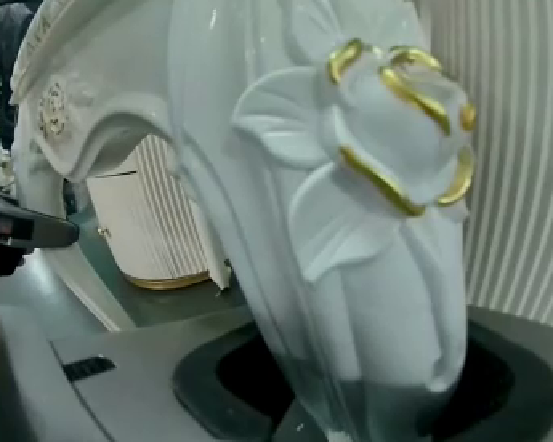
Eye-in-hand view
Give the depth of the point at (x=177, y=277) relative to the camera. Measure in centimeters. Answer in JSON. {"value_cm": 57.7}
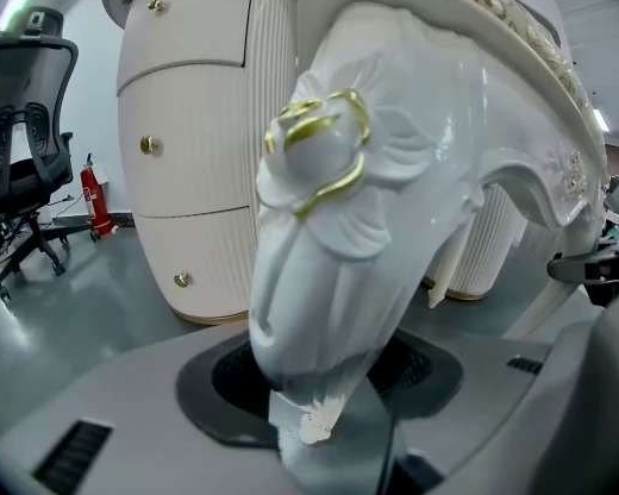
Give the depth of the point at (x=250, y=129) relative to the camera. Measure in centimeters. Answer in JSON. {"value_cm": 17.5}
